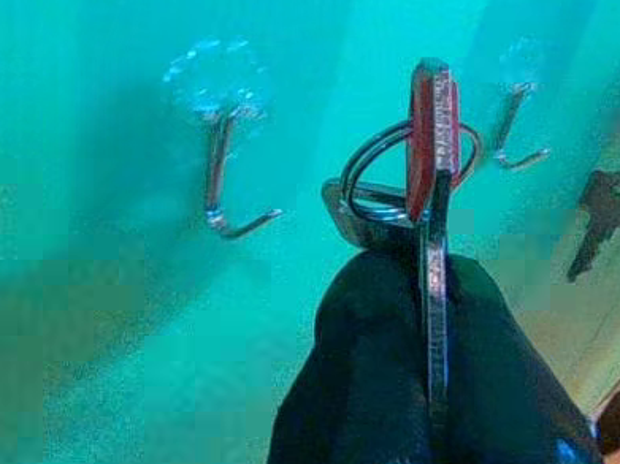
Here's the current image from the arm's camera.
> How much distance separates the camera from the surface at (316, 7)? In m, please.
About 0.121 metres
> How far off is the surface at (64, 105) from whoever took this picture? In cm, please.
About 10.2 centimetres
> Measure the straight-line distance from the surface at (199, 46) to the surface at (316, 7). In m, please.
About 0.025 metres
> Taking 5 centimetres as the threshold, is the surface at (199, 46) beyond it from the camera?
Yes
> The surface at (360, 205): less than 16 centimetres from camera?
Yes
